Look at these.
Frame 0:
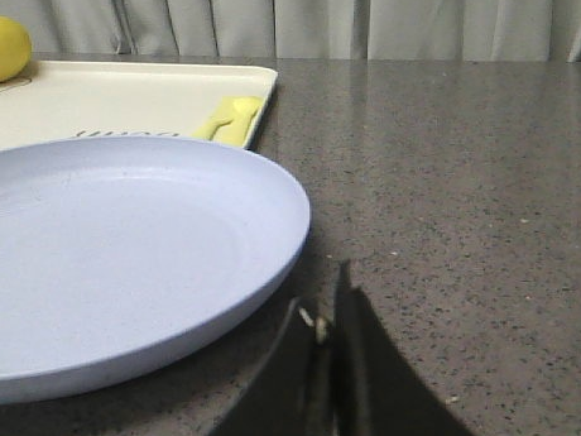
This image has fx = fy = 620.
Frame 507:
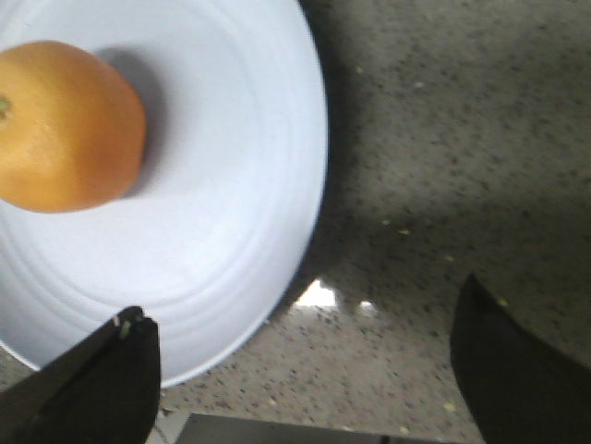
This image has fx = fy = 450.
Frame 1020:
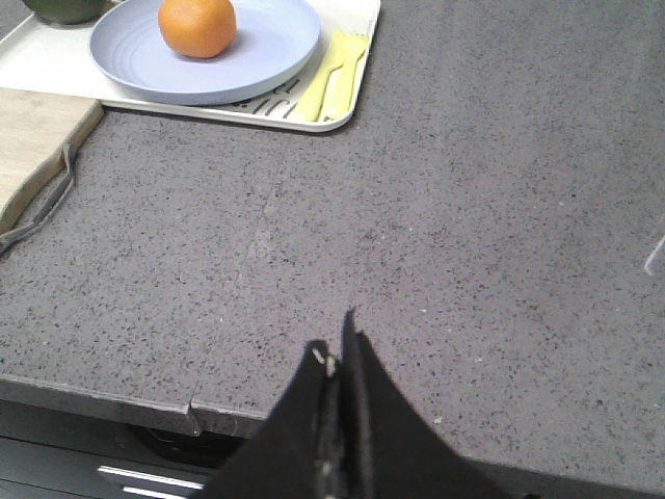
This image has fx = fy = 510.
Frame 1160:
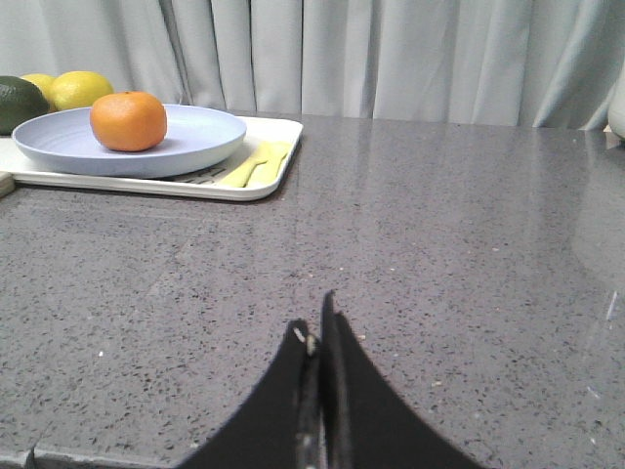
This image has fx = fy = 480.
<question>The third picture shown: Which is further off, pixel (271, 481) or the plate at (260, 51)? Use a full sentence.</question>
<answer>Measured from the camera, the farther of pixel (271, 481) and the plate at (260, 51) is the plate at (260, 51).</answer>
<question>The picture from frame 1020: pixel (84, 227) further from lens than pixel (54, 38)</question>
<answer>No.</answer>
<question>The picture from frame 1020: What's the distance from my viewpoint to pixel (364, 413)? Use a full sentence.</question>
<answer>The distance between the lens and pixel (364, 413) is 8.2 centimetres.</answer>
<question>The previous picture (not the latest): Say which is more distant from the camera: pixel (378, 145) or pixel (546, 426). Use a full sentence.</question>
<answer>Between pixel (378, 145) and pixel (546, 426), the more distant from the lens is pixel (378, 145).</answer>
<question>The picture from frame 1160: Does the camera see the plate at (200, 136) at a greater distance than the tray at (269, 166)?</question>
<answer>Yes.</answer>
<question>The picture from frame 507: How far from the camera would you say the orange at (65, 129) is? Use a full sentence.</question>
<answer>In camera coordinates, the orange at (65, 129) has a depth of 17.9 centimetres.</answer>
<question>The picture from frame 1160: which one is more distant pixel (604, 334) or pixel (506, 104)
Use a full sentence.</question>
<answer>Of pixel (604, 334) and pixel (506, 104), the one farther from the camera is pixel (506, 104).</answer>
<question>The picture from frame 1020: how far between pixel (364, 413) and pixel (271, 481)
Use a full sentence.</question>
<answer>Pixel (364, 413) and pixel (271, 481) sit about 2.2 centimetres from each other.</answer>
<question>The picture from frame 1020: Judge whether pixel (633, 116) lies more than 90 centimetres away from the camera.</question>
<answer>No.</answer>
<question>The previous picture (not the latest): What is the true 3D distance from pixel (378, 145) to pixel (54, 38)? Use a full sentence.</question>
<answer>Going straight from pixel (378, 145) to pixel (54, 38) covers 37.9 centimetres.</answer>
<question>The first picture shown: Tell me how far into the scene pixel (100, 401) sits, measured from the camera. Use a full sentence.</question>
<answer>The distance between the lens and pixel (100, 401) is 23.9 centimetres.</answer>
